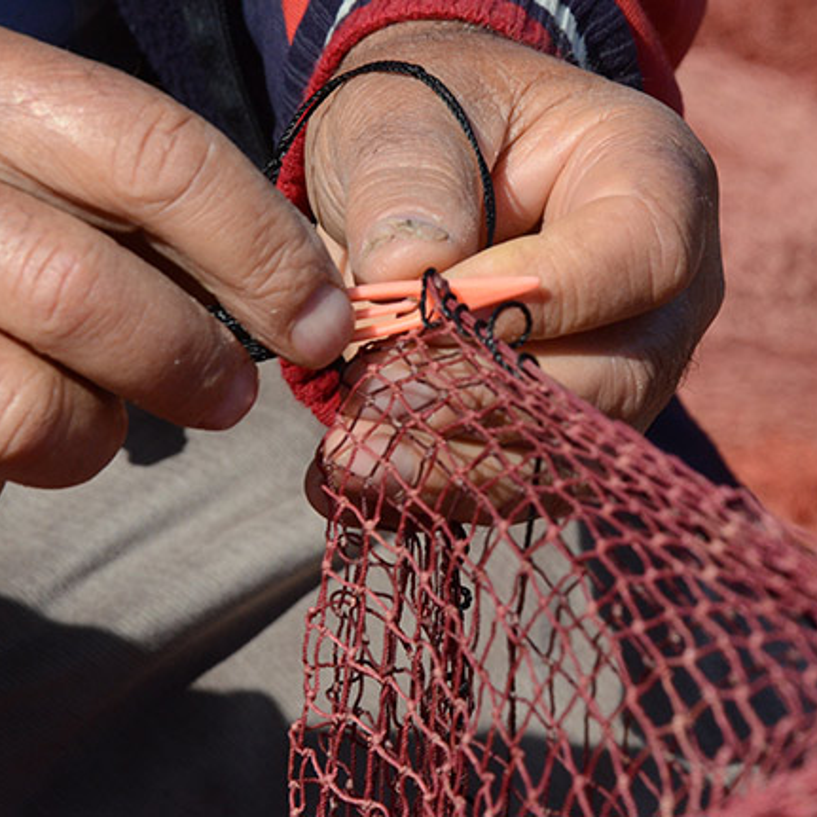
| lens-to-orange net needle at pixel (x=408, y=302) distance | 38 centimeters |
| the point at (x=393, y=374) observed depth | 38 centimeters |
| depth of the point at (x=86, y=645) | 48 centimeters |
